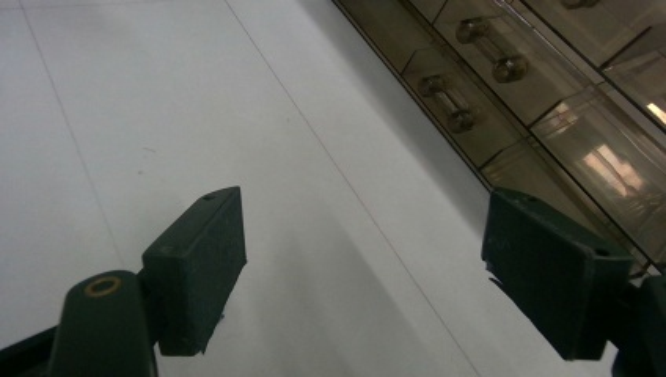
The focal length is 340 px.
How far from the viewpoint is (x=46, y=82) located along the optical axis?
0.14m

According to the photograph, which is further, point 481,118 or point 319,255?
point 481,118

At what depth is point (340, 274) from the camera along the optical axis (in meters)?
0.13

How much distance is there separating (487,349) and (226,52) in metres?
0.18

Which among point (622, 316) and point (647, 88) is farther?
point (647, 88)

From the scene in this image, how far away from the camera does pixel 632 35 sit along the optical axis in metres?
0.12

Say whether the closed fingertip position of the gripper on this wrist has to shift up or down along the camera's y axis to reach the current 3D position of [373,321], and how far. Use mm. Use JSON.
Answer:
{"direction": "down", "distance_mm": 41}

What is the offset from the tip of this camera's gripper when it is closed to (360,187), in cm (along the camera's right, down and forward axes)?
(0.4, -0.9, 4.3)

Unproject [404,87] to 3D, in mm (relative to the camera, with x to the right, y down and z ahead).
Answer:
(43, -60, 200)

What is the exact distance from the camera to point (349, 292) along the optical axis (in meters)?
0.13

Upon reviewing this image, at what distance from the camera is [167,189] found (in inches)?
5.06

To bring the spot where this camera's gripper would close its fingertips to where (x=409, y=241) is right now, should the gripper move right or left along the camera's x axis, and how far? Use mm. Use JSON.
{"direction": "right", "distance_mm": 25}

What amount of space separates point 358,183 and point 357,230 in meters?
0.02

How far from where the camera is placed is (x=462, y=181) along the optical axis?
176 mm

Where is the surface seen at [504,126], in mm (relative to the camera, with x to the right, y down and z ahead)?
(82, -30, 160)

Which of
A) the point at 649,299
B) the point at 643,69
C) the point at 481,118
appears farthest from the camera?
the point at 481,118

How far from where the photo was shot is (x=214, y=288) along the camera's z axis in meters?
0.07

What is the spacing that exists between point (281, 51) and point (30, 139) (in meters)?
0.12

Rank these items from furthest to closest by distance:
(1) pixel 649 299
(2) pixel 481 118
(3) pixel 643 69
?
(2) pixel 481 118, (3) pixel 643 69, (1) pixel 649 299

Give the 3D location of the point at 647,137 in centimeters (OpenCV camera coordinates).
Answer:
(11.2, -1.8, 12.0)

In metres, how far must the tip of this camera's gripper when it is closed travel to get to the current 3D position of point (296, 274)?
0.04

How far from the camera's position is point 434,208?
0.16 meters

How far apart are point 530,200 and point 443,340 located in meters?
0.07

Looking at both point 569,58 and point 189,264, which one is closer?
point 189,264

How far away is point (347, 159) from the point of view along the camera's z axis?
16.2 cm

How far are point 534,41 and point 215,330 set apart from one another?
0.16 m

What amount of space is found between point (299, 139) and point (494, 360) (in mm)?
123
